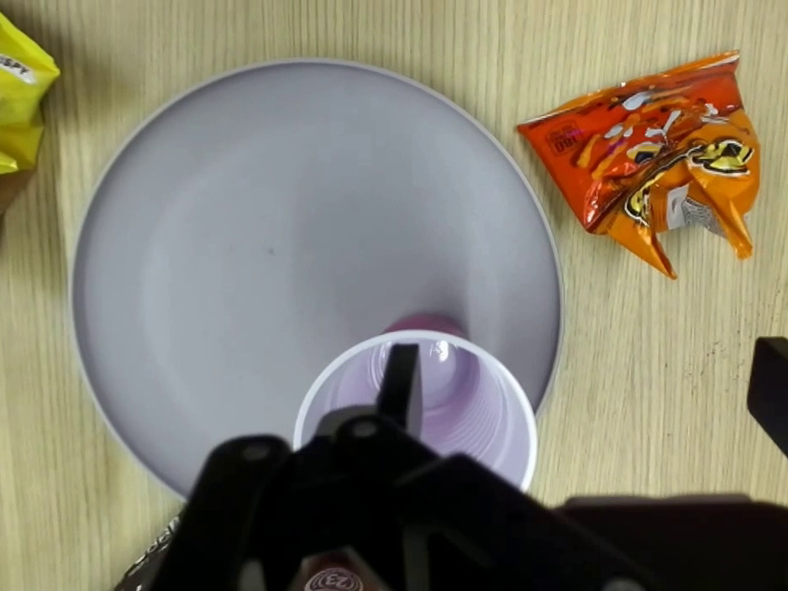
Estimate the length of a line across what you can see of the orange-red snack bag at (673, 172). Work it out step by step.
Physical size ≈ 9.0 cm
Edge pixels: (568, 203), (759, 148)
Size in the image = √((759 − 568)² + (203 − 148)²) = 199 px
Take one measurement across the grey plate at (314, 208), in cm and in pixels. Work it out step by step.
Physical size ≈ 25.7 cm
Edge pixels: (72, 317), (536, 200)
Size in the image = √((536 − 72)² + (317 − 200)²) = 479 px
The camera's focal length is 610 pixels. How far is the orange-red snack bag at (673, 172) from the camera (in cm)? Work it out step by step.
Depth = focal length × physical size ÷ size in the image = 610 × 9.0 ÷ 199 = 27.6 cm
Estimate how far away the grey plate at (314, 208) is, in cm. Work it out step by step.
Depth = focal length × physical size ÷ size in the image = 610 × 25.7 ÷ 479 = 32.7 cm
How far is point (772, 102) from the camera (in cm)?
33.6
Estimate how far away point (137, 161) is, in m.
0.32
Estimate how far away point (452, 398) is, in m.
0.35
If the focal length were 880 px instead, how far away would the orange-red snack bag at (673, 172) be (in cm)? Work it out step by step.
Depth = focal length × physical size ÷ size in the image = 880 × 9.0 ÷ 199 = 39.8 cm
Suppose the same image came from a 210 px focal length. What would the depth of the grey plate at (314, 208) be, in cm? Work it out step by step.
Depth = focal length × physical size ÷ size in the image = 210 × 25.7 ÷ 479 = 11.3 cm
